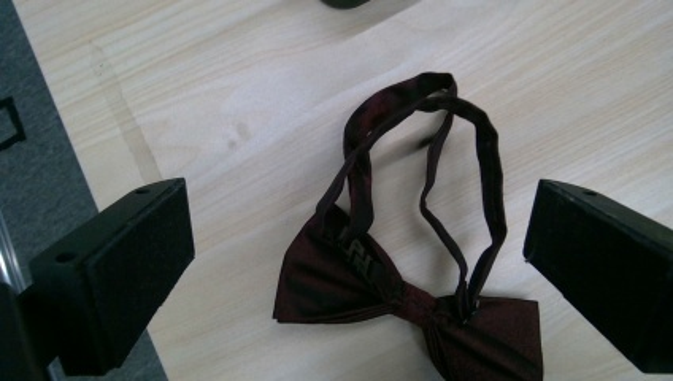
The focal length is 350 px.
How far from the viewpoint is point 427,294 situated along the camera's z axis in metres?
0.164

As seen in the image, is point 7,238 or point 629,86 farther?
point 7,238

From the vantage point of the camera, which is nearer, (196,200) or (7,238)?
(196,200)

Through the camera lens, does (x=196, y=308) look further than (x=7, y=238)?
No

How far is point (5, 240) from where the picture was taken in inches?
32.11

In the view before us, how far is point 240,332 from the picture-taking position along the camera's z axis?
0.166m

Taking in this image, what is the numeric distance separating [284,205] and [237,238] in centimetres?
2.9

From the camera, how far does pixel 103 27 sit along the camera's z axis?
18.5 cm

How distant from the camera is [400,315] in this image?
16.2 cm

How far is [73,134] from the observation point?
179 mm

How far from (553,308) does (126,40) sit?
25.7 centimetres

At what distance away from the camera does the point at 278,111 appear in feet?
0.579

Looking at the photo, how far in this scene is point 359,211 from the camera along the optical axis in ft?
0.500

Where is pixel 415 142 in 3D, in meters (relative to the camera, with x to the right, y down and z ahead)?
(0.039, -0.024, 0.173)

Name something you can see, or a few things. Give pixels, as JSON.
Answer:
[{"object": "bow tie", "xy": [413, 310]}]

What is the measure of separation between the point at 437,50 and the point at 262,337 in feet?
0.553

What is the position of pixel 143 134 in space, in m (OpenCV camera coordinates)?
(-0.100, -0.029, 0.177)

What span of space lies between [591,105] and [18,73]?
118.3 centimetres
